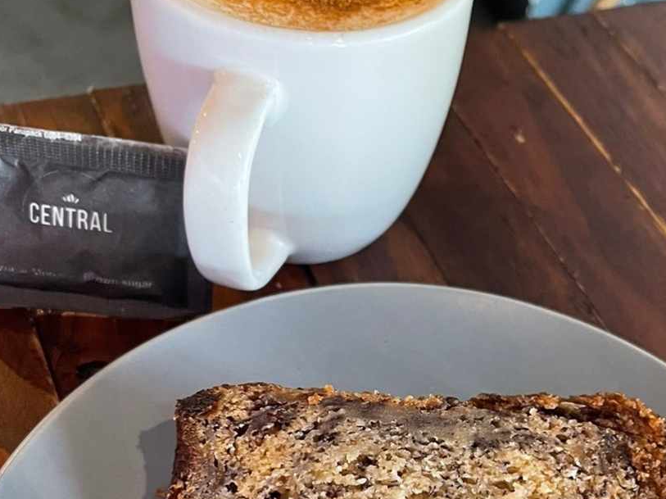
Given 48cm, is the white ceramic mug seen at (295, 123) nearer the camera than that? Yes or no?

yes

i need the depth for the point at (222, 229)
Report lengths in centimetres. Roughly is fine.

36

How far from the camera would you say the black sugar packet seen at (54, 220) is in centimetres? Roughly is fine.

38

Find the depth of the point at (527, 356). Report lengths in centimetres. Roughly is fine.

39

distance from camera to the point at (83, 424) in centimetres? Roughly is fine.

35

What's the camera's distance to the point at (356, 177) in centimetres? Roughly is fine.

38

